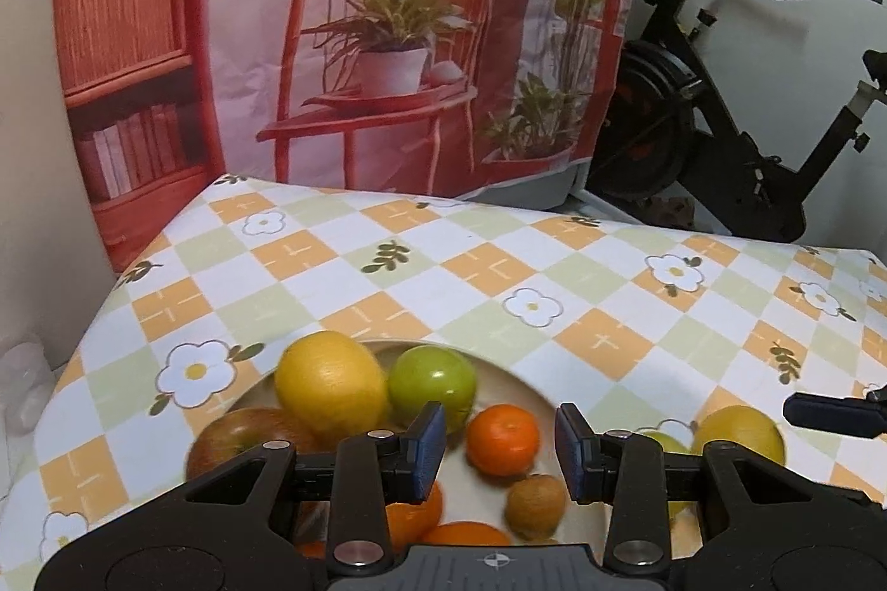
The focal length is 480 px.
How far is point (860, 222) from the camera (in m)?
1.15
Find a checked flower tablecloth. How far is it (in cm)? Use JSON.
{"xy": [571, 278], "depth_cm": 38.4}
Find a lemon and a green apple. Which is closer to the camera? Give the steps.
Lemon: pixel (330, 383), depth ≈ 20.3 cm
Green apple: pixel (431, 385), depth ≈ 22.6 cm
Compare the depths: 20.3 < 22.6
Closer to the camera: lemon
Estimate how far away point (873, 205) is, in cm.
110.0
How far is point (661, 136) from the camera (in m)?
1.26
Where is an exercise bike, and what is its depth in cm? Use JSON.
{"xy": [730, 125], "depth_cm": 110.9}
